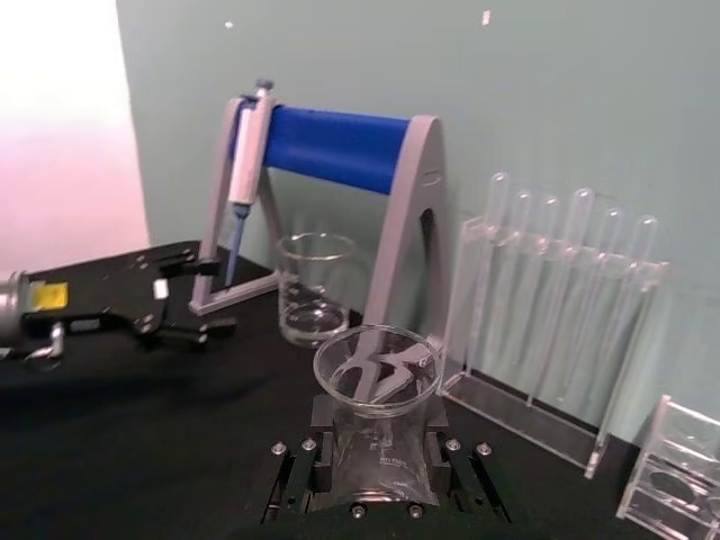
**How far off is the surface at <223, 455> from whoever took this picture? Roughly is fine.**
36 cm

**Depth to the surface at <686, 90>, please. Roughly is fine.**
32 cm

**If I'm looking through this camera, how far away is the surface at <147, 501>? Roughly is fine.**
32 cm

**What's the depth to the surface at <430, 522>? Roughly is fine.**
10 cm

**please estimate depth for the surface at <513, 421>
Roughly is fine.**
42 cm

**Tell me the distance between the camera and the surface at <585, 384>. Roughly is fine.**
42 cm

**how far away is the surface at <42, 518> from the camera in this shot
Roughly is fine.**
30 cm

